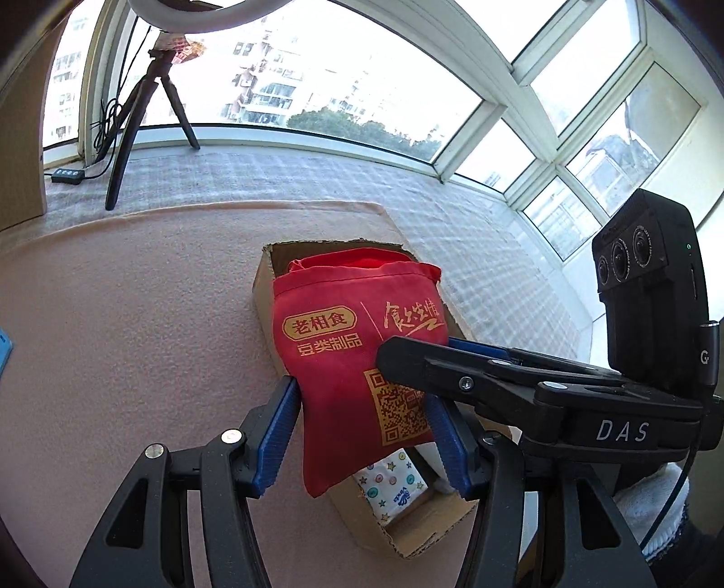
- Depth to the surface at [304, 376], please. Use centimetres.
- 11.2 cm
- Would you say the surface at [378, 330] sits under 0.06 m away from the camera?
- No
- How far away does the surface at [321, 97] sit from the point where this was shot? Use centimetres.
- 43.4 cm
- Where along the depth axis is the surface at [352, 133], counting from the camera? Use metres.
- 0.553 m
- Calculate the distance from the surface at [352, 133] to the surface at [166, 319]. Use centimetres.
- 56.5 cm
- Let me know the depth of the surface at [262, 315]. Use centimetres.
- 22.9 cm
